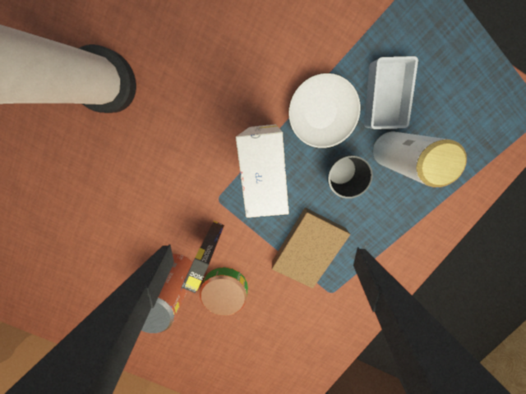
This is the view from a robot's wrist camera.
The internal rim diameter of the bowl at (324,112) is 10 centimeters.
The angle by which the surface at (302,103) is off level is 39°.
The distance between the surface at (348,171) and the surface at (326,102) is 11 centimeters.
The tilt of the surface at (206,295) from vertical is 90°.
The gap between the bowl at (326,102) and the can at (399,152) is 5 centimeters.
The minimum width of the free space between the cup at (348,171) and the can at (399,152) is 2 centimeters.
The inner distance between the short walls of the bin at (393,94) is 9 centimeters.
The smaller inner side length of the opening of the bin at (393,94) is 5 centimeters.
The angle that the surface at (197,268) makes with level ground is 0°.
